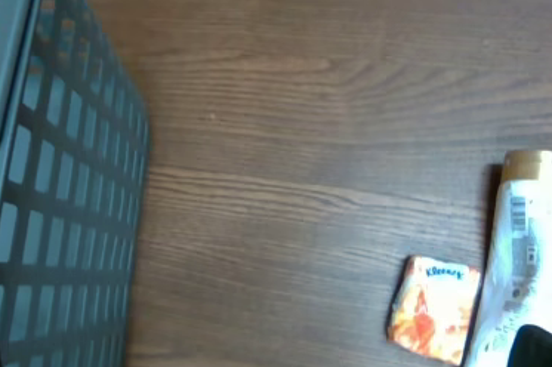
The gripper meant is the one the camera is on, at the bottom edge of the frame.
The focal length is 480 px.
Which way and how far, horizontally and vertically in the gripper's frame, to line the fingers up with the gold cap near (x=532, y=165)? 21.8 cm to the right, 7.6 cm down.
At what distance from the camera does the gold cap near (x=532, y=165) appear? 36.4 cm.
